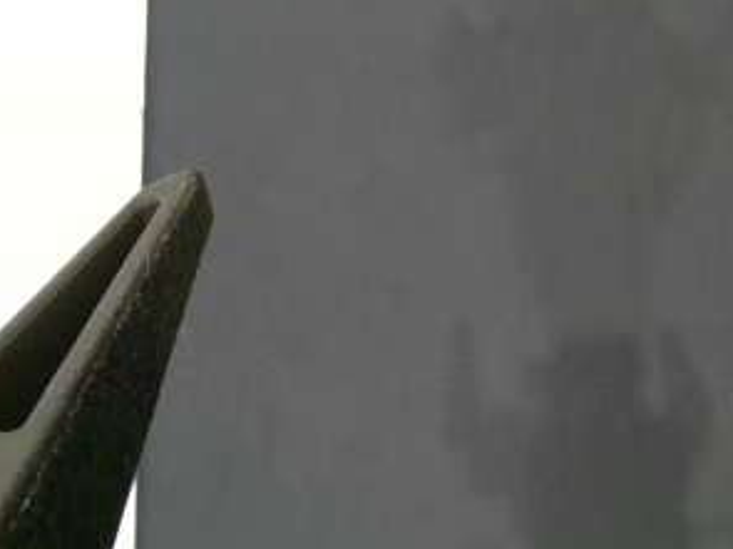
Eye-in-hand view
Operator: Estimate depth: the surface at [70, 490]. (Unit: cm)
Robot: Estimated at 8.4 cm.
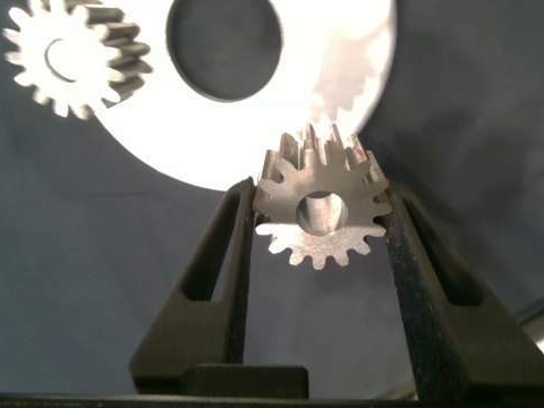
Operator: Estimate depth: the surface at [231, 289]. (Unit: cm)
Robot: Estimated at 7.9 cm.
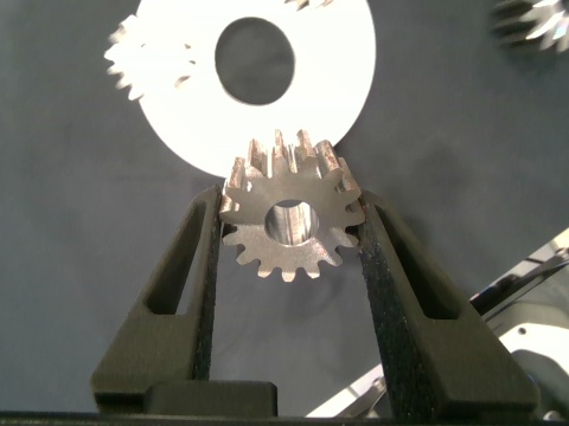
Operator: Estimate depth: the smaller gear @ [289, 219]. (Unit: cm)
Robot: Estimated at 12.4 cm.
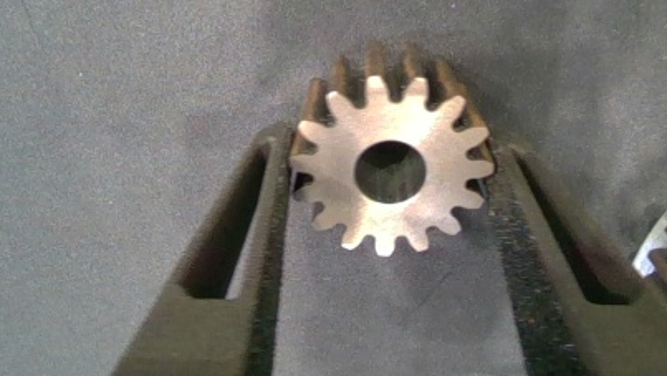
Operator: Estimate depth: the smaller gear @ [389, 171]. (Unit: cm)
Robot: Estimated at 12.7 cm.
